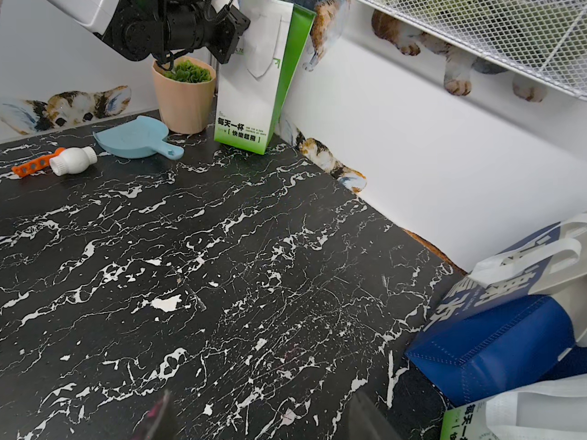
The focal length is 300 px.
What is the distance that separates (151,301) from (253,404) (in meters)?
0.188

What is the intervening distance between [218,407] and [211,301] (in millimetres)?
134

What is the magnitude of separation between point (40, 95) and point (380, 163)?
744 mm

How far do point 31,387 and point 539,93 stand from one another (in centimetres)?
76.6

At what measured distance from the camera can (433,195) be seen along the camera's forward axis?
643 millimetres

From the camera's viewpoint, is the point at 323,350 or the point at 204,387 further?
the point at 323,350

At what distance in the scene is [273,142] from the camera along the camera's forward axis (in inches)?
30.26

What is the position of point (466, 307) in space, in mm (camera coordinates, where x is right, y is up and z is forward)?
(220, -107, 410)

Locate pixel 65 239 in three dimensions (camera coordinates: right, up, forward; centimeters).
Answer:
(-35.0, -2.8, 43.4)

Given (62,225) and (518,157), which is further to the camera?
(518,157)

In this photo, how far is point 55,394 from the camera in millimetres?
304

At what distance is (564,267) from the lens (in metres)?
0.329

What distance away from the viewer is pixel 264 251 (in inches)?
20.46

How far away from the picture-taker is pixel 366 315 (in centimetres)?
49.0

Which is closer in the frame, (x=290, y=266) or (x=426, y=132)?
(x=290, y=266)

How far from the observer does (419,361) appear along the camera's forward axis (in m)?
0.444

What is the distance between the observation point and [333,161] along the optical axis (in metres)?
0.765
